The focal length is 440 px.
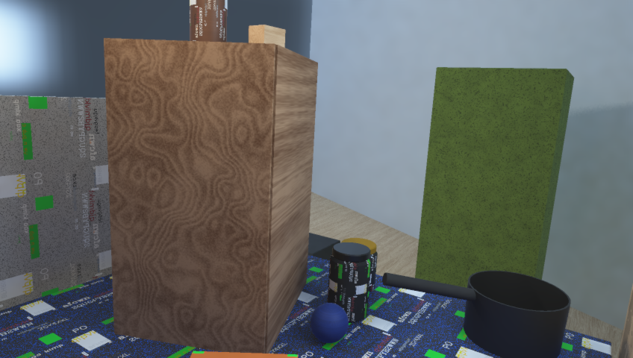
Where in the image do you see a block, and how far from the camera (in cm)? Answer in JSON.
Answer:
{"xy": [266, 35], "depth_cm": 72.1}

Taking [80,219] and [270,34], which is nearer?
[270,34]

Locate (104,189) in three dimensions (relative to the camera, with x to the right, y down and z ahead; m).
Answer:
(-0.485, 0.023, 0.999)

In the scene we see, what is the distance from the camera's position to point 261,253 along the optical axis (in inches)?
26.33

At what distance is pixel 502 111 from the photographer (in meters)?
2.071

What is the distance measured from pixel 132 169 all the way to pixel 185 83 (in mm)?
165

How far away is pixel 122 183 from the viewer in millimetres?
694

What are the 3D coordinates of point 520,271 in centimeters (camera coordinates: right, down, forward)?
(99.2, 45.2, 211.9)

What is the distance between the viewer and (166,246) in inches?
27.51

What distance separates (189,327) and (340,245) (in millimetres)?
308

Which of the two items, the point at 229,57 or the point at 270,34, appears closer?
the point at 229,57

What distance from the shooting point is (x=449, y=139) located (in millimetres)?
2224

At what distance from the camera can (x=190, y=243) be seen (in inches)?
27.14

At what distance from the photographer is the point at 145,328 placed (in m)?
0.734

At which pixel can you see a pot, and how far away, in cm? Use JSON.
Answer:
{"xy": [501, 320], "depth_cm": 73.2}

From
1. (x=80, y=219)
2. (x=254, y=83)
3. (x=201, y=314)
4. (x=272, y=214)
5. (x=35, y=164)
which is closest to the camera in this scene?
(x=254, y=83)

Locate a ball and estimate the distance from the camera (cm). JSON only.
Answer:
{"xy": [329, 322], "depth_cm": 72.7}

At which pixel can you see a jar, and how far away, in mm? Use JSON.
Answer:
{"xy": [350, 279], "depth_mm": 804}

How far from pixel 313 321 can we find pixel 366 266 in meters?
0.146

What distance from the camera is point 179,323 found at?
71.9 cm

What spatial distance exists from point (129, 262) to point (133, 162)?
0.168 metres
